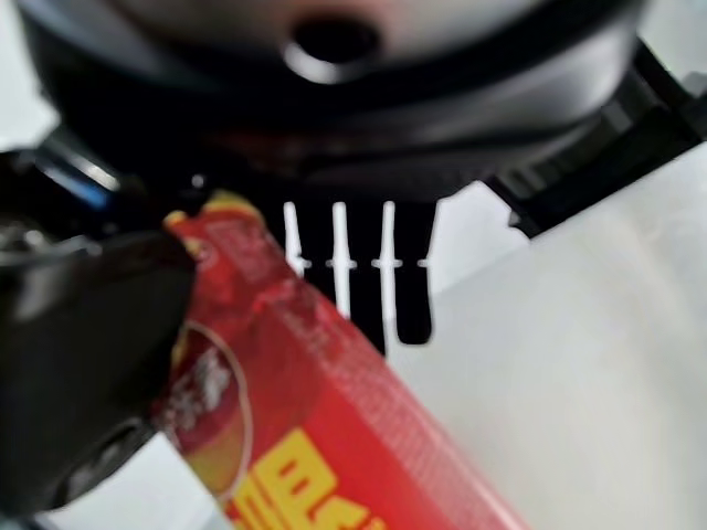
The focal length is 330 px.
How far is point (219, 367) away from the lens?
89 millimetres

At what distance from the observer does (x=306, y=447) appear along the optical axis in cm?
8.4

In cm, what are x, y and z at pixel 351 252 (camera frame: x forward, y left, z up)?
(13.4, 0.0, 1.0)

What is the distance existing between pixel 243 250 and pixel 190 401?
0.129 feet

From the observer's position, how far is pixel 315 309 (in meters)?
0.095

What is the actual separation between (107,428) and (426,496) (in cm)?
7.6

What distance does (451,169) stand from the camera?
0.217 ft

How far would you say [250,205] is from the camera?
0.095 metres

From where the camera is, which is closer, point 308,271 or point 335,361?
point 335,361

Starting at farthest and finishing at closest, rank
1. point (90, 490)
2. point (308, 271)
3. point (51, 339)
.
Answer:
point (308, 271)
point (90, 490)
point (51, 339)

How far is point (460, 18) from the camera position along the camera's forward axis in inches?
1.78

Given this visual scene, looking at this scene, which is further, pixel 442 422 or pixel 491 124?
pixel 442 422

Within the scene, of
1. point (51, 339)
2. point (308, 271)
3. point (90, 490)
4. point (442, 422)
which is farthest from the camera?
point (442, 422)

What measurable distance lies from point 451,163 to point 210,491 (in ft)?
0.299

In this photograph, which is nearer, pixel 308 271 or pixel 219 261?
pixel 219 261

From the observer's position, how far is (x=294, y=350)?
0.091 metres

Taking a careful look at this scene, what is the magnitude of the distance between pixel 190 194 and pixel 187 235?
0.017 m

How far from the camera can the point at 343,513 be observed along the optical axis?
8.2cm

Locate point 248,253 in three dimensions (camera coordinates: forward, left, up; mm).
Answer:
(87, 27, 6)

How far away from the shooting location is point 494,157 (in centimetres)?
6.2

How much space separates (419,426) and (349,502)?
2.5 cm

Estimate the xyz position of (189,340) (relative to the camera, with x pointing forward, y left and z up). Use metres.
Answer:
(0.091, 0.045, -0.018)

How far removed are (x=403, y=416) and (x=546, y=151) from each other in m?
0.071
